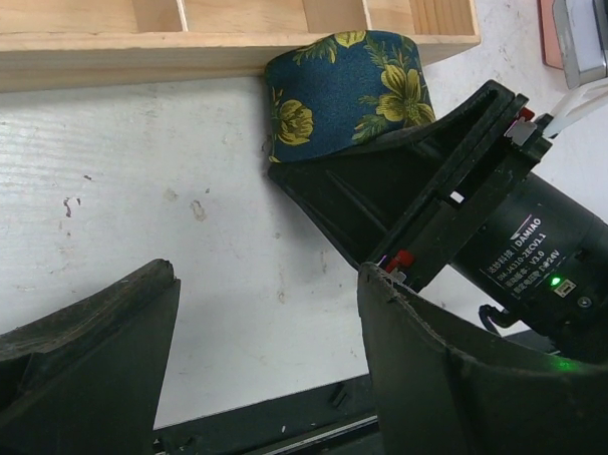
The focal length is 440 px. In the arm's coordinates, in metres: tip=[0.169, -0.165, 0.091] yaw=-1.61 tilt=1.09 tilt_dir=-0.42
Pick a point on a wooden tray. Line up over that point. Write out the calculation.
Wooden tray: at (29, 38)
Going straight down, the gripper lands at: (171, 263)
Error right in the image ≈ -0.071 m
Error up in the image ≈ 0.076 m
Image right, in the arm's axes = (cos(yaw), sin(yaw)) = (cos(-1.61), sin(-1.61)) = (-0.039, -0.999)
Image up, in the arm's axes = (-sin(yaw), cos(yaw)) = (0.999, -0.039)
Move = error right × image right + error up × image up = -0.071 × (-0.039, -0.999) + 0.076 × (0.999, -0.039) = (0.079, 0.068) m
Goal = tip + move = (0.169, -0.165) + (0.079, 0.068) = (0.248, -0.097) m
Length of the move = √(0.079² + 0.068²) = 0.104 m
Lined up before moving (within 0.02 m)? 0.104 ≥ 0.02, so no
